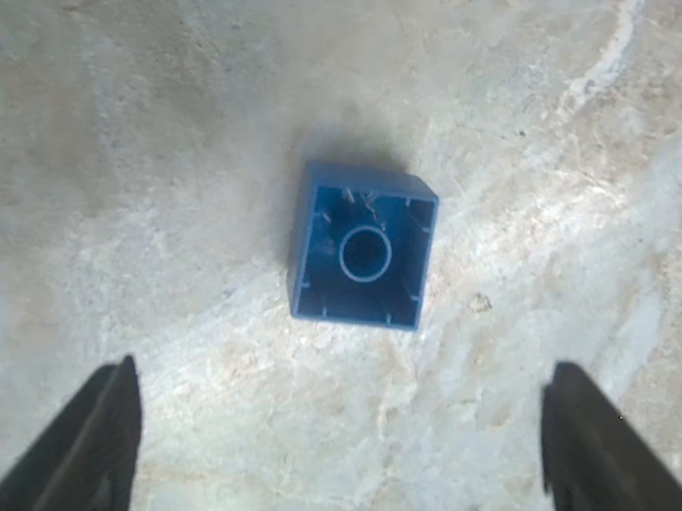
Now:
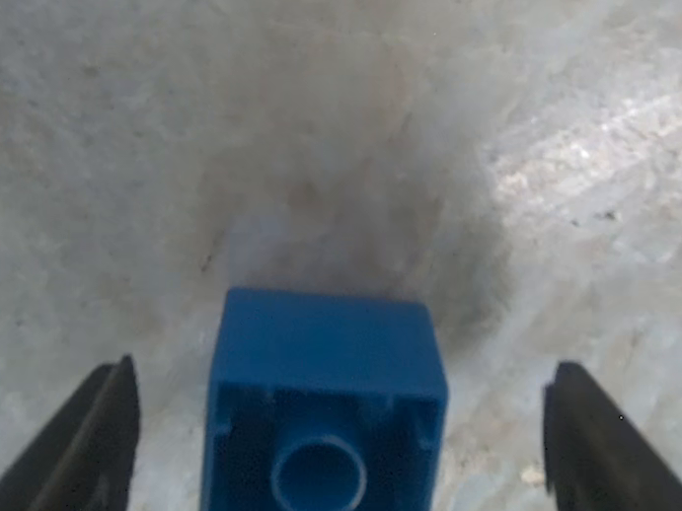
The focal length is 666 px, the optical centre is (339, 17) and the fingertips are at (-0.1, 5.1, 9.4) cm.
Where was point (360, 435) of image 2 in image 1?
[388, 229]
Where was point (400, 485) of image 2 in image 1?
[409, 259]
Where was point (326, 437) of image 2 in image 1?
[371, 227]
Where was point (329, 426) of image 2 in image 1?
[372, 222]
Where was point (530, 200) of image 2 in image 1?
[477, 121]
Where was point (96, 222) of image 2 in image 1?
[227, 120]
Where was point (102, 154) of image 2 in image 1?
[235, 77]
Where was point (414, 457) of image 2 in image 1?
[417, 241]
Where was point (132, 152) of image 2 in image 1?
[254, 77]
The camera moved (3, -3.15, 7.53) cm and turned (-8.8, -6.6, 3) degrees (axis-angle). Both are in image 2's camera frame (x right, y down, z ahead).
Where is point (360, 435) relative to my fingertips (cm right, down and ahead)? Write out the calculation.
Match in image 1: (388, 229)
Lens distortion: small
Corrected for the turn = (388, 229) rotated by (8.8, 6.6, -3) degrees = (471, 118)
Disparity in y = 118 - 435 = -317 px
Pixels from centre = 118 - 17 = 101 px
Depth = (focal length · move down - pixels from centre · move ahead) / disparity = (666 · (-3.15) - 101 · 7.53) / (-317) = (-2097.9 - 760.53) / (-317) = -2858.43 / (-317) = 9.0 cm
Right of the camera ≈ 0.3 cm
Down from the camera ≈ 5.3 cm
Offset = (right, down, depth) - fingertips = (0.3, 5.3, 9.0) - (-0.1, 5.1, 9.4) = (0.4, 0.2, -0.4) cm
Is that point where the fingertips would close? yes
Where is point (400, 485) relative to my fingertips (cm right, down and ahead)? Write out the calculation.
Match in image 1: (409, 259)
Lens distortion: small
Corrected for the turn = (409, 259) rotated by (8.8, 6.6, -3) degrees = (493, 146)
Disparity in y = 146 - 485 = -339 px
Pixels from centre = 146 - 17 = 129 px
Depth = (focal length · move down - pixels from centre · move ahead) / disparity = (666 · (-3.15) - 129 · 7.53) / (-339) = (-2097.9 - 971.37) / (-339) = -3069.27 / (-339) = 9.1 cm
Right of the camera ≈ 0.8 cm
Down from the camera ≈ 6.0 cm
Offset = (right, down, depth) - fingertips = (0.8, 6.0, 9.1) - (-0.1, 5.1, 9.4) = (0.9, 0.9, -0.3) cm
Is that point where the fingertips would close? yes
